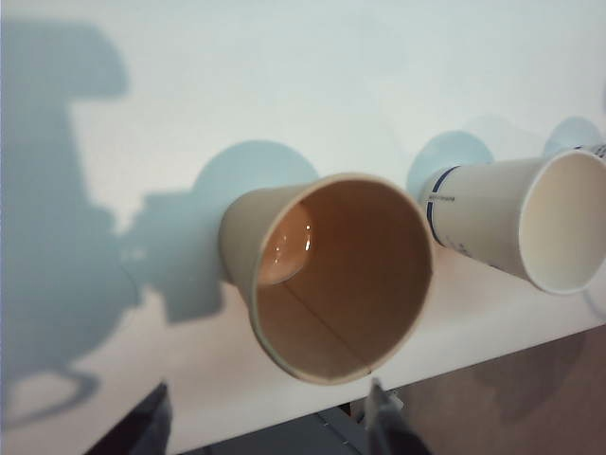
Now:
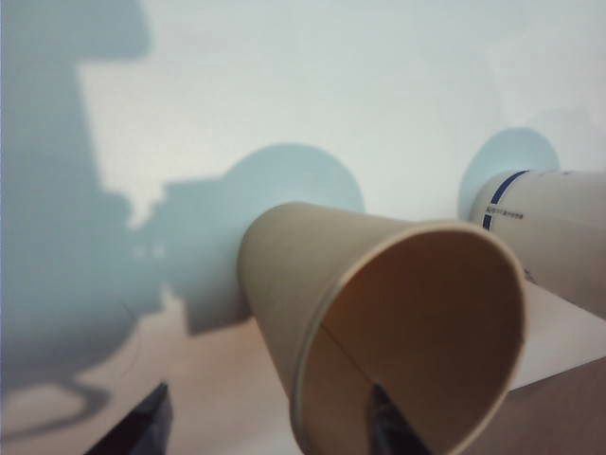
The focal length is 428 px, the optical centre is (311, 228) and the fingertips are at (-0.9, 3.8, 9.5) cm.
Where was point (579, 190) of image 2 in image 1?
[497, 173]
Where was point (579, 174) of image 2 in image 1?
[500, 162]
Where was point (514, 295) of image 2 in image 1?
[421, 235]
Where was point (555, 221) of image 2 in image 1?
[476, 198]
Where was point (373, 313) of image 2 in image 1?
[329, 276]
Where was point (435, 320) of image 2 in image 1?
[373, 271]
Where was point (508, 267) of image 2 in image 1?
[414, 212]
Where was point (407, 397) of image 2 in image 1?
[351, 330]
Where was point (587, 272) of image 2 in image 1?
[500, 235]
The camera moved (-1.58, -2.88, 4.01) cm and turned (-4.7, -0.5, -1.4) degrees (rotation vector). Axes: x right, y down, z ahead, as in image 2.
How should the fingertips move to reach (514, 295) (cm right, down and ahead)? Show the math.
In image 1: (421, 235)
Lens distortion: small
With the camera's turn undone = (421, 235) rotated by (4.7, 0.5, 1.4) degrees = (425, 203)
Parallax in y = 203 - 295 = -92 px
Pixels from centre = 203 - 228 = -25 px
Depth = (focal length * move down - pixels from centre * move ahead) / parallax = (428 * (-2.88) - (-25) * 4.01) / (-92) = (-1232.64 - (-100.25)) / (-92) = -1132.39 / (-92) = 12.3 cm
Right of the camera = (x - centre x) * depth / focal length = (514 - 311) * 12.3 / 428 = 5.8 cm
Down from the camera = (y - centre y) * depth / focal length = (295 - 228) * 12.3 / 428 = 1.9 cm
Offset = (right, down, depth) - fingertips = (5.8, 1.9, 12.3) - (-0.9, 3.8, 9.5) = (6.7, -1.9, 2.8) cm
Would closing now pinch that exact spot? no
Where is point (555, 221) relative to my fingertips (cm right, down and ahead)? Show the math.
In image 1: (476, 198)
Lens distortion: small
With the camera's turn undone = (476, 198) rotated by (4.7, 0.5, 1.4) degrees = (483, 166)
Parallax in x = 483 - 555 = -72 px
Pixels from centre = 483 - 311 = 172 px
Depth = (focal length * move right - pixels from centre * move ahead) / parallax = (428 * (-1.58) - 172 * 4.01) / (-72) = (-676.24 - 689.72) / (-72) = -1365.96 / (-72) = 19.0 cm
Right of the camera = (x - centre x) * depth / focal length = (555 - 311) * 19.0 / 428 = 10.8 cm
Down from the camera = (y - centre y) * depth / focal length = (221 - 228) * 19.0 / 428 = -0.3 cm
Offset = (right, down, depth) - fingertips = (10.8, -0.3, 19.0) - (-0.9, 3.8, 9.5) = (11.7, -4.1, 9.5) cm
Would closing now pinch that exact spot? no
